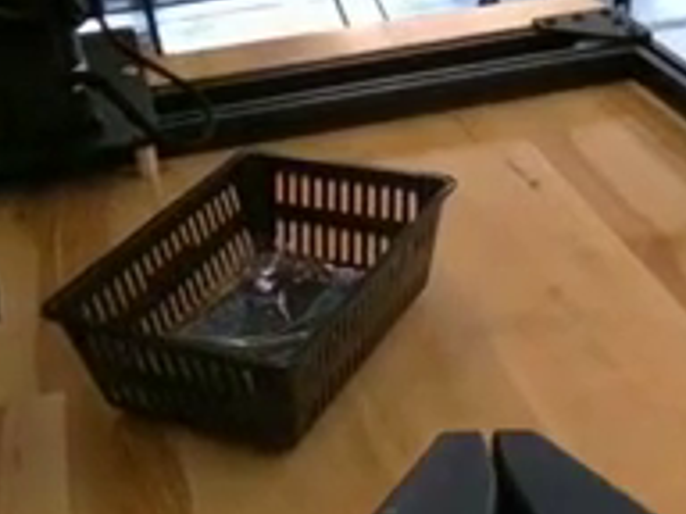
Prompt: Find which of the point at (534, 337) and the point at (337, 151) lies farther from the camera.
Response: From the camera's viewpoint, the farther of the point at (534, 337) and the point at (337, 151) is the point at (337, 151).

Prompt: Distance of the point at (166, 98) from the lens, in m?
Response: The point at (166, 98) has a depth from the camera of 0.728m.

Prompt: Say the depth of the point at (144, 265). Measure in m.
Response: Along the camera's viewing axis, the point at (144, 265) is 0.490m out.

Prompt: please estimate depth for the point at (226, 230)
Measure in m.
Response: The camera sees the point at (226, 230) at a depth of 0.541m.

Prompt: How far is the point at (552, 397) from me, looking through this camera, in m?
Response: In this image, the depth of the point at (552, 397) is roughly 0.454m.

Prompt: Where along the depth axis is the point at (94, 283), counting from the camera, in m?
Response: The point at (94, 283) appears at a camera distance of 0.464m.

